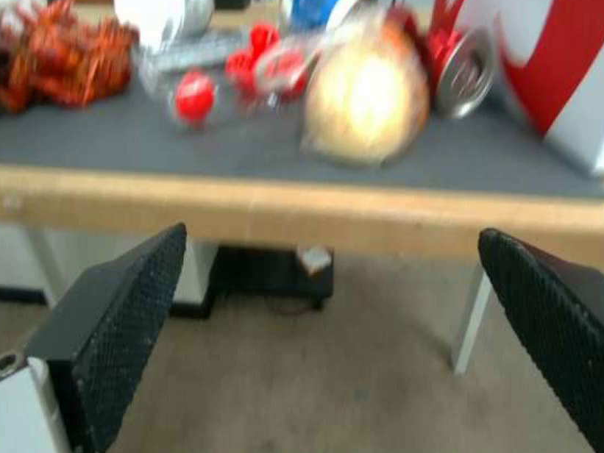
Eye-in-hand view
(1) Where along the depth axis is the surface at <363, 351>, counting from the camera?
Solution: The depth is 1097 millimeters.
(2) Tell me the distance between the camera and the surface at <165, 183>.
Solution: Looks like 229 millimeters.
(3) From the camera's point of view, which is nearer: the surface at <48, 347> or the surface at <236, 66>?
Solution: The surface at <48, 347>, I think.
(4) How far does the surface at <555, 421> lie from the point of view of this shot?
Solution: It's 953 millimeters away.
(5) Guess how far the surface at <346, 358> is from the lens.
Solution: Close to 1077 millimeters.
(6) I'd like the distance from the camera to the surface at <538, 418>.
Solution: Looks like 958 millimeters.
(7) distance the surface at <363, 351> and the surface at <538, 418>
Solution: Around 483 millimeters.
